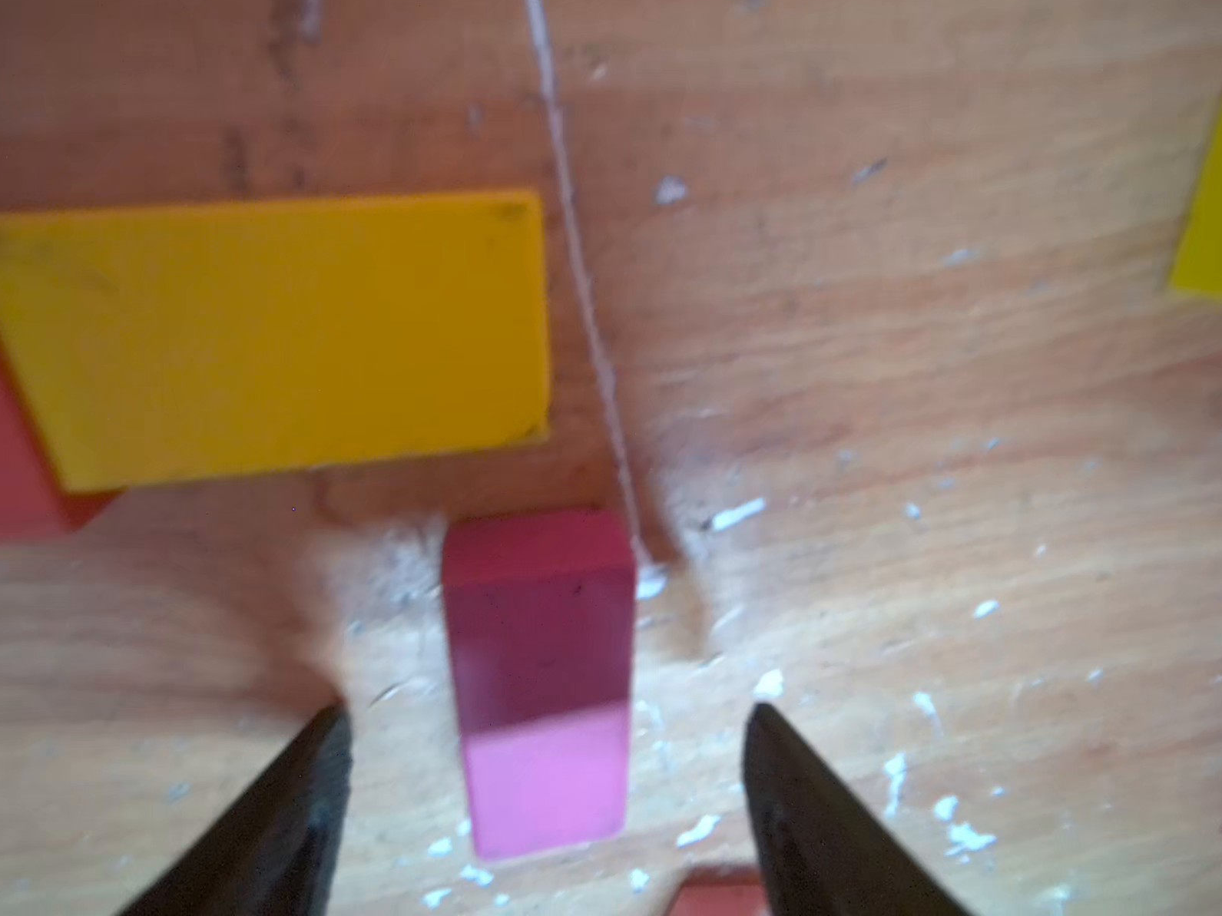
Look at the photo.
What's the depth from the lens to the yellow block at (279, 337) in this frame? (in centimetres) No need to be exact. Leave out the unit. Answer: 6
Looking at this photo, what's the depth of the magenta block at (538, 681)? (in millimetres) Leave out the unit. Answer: 78
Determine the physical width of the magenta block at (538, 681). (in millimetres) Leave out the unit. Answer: 27
